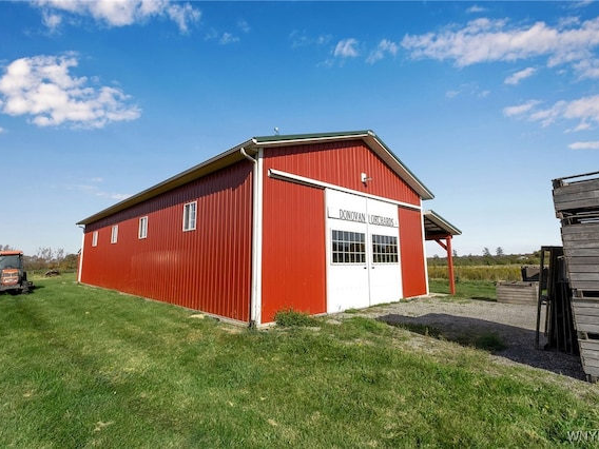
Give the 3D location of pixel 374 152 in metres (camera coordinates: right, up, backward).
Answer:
(2.96, 2.86, -12.10)

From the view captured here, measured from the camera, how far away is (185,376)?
14.0 feet

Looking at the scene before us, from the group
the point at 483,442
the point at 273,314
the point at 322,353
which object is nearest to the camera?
the point at 483,442

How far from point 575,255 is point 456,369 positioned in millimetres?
2372

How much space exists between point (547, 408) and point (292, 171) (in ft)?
22.9

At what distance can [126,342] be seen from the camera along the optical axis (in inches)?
236

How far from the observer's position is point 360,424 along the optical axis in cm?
306

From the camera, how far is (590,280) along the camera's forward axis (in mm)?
4313

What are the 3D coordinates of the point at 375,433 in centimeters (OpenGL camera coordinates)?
(72, -199, -291)

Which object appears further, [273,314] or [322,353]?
[273,314]

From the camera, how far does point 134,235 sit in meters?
14.3

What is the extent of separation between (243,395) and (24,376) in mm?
3277

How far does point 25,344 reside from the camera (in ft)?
19.3

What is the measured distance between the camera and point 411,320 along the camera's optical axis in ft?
26.8

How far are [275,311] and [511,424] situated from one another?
5.32m

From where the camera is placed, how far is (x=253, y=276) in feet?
24.1

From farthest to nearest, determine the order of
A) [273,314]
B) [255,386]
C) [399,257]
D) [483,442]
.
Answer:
[399,257] > [273,314] > [255,386] > [483,442]

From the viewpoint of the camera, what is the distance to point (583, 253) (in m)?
4.41

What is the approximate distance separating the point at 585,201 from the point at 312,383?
464 centimetres

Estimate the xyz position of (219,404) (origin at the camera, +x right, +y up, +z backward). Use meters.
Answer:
(-0.92, -2.07, -3.49)

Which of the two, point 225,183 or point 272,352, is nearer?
point 272,352

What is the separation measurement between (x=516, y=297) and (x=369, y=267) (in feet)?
20.6
